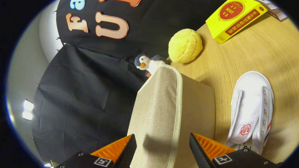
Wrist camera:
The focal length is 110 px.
What's the distance from my viewpoint to pixel (176,81)? In cm, please. Just the number. -> 18.5
Check: the toy penguin at (148,63) nearer than 100 centimeters to camera? -> yep
What's the range from the camera to the storage box at (196,107)? In cm, please. Just the number. -> 18.6
